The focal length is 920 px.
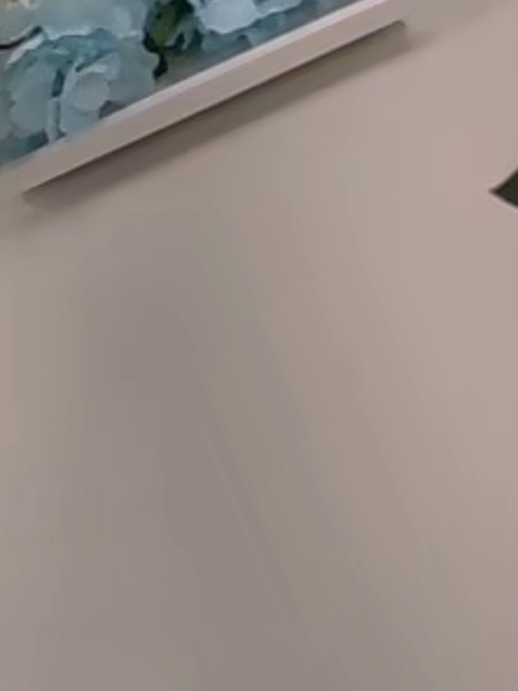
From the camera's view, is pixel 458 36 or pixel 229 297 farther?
pixel 458 36

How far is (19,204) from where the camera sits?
0.653 m

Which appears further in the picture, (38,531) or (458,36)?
(458,36)

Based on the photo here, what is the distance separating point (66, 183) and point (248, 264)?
18.1cm

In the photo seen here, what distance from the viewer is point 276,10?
0.644 meters

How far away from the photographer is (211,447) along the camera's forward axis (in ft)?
1.570

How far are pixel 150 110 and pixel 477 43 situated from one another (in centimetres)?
22.4

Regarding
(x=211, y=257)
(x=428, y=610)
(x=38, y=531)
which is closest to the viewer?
(x=428, y=610)

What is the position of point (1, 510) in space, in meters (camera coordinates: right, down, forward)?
(-0.138, 0.088, 0.488)

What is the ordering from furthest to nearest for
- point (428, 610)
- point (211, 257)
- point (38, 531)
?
1. point (211, 257)
2. point (38, 531)
3. point (428, 610)

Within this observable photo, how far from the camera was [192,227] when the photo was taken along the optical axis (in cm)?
58.6

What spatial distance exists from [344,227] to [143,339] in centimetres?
13.5

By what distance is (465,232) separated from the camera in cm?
52.1

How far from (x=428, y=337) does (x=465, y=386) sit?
3.6 cm

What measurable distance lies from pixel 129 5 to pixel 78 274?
185 millimetres

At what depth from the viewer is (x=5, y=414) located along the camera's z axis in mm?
530

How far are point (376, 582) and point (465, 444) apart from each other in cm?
7.7

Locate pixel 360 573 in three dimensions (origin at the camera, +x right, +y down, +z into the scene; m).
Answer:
(0.043, 0.098, 0.418)

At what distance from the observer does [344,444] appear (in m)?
0.460

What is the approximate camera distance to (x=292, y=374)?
0.493 meters

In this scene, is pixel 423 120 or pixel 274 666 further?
pixel 423 120

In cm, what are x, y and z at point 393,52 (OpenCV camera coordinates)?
(9.4, -20.5, 64.1)

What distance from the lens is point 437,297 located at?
49.9cm
